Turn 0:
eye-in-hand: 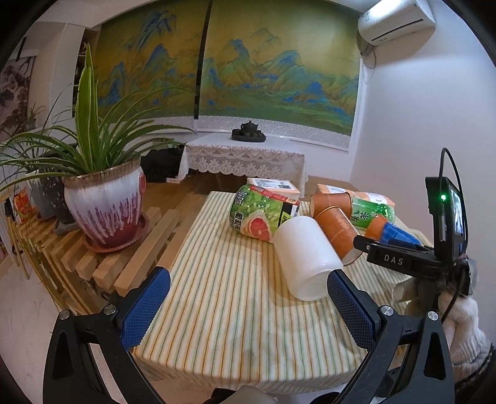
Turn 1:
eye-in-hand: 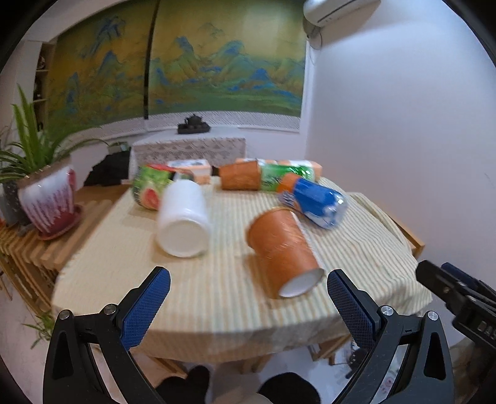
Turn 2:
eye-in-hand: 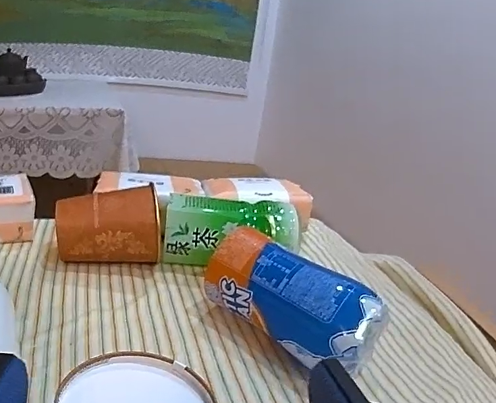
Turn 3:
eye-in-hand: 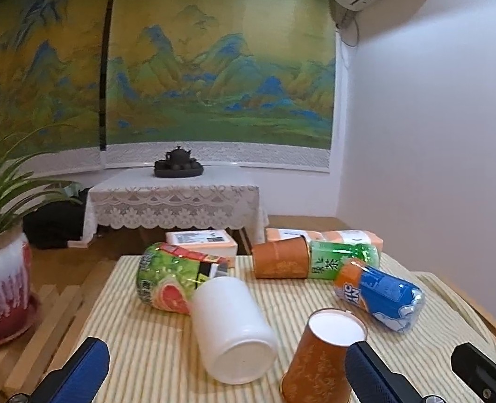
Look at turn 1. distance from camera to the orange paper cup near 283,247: 18.9 cm
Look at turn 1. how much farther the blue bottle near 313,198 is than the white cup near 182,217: 10.2 cm
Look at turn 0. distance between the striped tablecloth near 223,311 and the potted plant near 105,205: 22.3 cm
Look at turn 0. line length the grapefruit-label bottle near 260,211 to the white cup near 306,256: 10.7 cm
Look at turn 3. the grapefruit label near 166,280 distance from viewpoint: 31.4 cm
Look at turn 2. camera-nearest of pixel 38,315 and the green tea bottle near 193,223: Pixel 38,315
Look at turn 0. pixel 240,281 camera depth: 24.4 cm
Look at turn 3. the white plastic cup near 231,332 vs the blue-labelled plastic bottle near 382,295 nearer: The white plastic cup
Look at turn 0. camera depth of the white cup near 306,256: 20.2 cm
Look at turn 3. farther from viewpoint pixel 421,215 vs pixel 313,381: Pixel 421,215
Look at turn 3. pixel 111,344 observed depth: 27.0 cm
